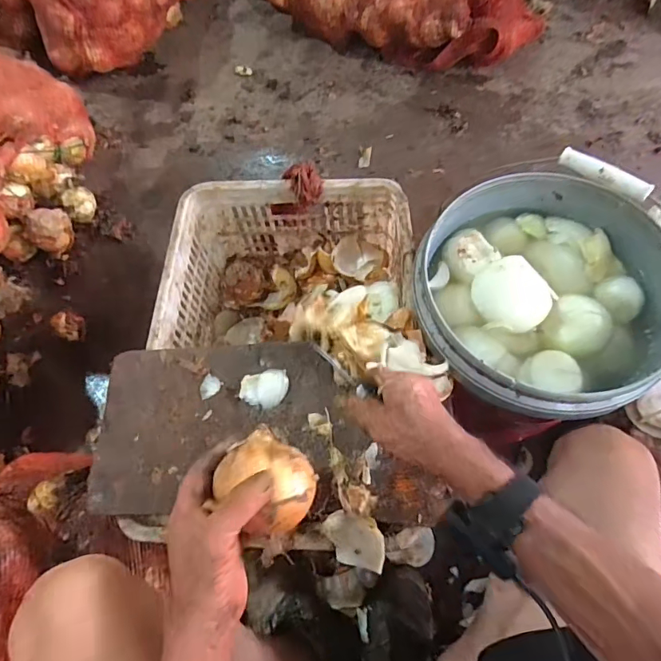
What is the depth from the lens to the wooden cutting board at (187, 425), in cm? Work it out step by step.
Opposite edges: (94, 455), (368, 439)
True size across the line of sight ≈ 32.6 cm
Apparent size = sqrt((368 - 94)^2 + (455 - 439)^2) = 274 px
Focal length ≈ 450 px
Depth = focal length * true size / apparent size = 450 * 32.6 / 274 = 53.5 cm
